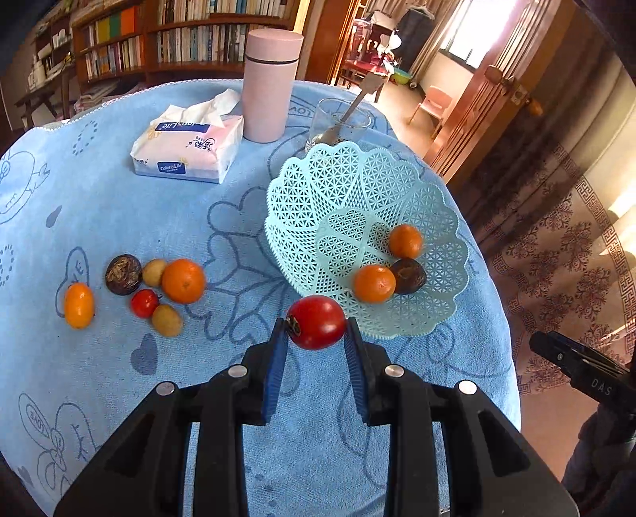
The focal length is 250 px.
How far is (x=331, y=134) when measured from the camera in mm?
271

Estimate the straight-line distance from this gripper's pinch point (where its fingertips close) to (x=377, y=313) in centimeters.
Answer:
10.5

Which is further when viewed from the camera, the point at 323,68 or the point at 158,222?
the point at 323,68

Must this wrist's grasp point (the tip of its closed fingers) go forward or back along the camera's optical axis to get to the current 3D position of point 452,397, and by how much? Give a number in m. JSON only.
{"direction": "back", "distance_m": 0.069}

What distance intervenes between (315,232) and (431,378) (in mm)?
198

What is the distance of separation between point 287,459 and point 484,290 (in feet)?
0.920

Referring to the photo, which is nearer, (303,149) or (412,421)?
(412,421)

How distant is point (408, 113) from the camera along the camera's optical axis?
7.717 feet

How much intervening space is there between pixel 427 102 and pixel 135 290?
2.923 m

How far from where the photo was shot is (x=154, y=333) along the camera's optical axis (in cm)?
17.7

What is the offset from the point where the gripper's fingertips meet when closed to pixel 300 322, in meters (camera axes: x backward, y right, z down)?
(0.015, -0.007, -0.006)

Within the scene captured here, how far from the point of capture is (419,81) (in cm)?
306.7

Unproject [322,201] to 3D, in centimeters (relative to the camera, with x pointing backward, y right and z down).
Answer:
(-26.9, 0.7, -6.8)

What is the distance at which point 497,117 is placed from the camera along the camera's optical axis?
0.397 m

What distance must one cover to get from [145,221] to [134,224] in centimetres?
1.5

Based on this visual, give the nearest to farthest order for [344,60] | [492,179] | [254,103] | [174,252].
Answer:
[174,252], [254,103], [492,179], [344,60]

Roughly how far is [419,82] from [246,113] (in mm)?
4448

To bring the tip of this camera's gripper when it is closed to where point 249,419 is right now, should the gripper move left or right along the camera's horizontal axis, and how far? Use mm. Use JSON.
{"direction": "left", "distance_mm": 20}

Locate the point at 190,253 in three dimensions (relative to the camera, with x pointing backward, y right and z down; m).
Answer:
(-0.216, -0.122, -0.009)

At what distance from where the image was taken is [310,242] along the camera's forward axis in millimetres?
251

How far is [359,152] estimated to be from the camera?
0.262 metres

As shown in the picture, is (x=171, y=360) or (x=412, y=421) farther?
(x=171, y=360)

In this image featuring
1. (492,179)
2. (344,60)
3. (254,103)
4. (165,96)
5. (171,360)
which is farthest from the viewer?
(344,60)

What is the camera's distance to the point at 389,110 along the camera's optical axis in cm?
223.6

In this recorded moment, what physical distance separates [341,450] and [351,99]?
528 mm

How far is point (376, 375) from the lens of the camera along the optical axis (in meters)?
0.076

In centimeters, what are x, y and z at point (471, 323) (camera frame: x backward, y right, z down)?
(-23.5, 18.0, 7.1)
